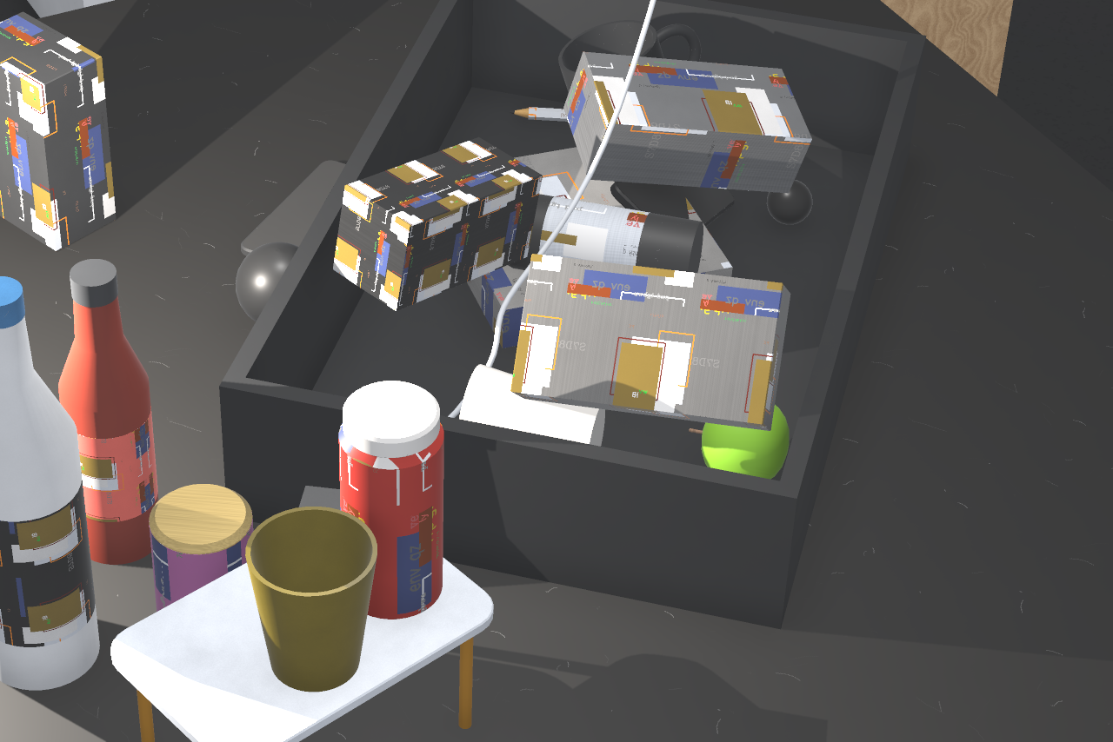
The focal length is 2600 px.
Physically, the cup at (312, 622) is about 0.11 m in length.
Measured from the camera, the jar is 1.55 m away.
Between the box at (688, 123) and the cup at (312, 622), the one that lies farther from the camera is the box.
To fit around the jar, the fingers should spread 0.06 m.
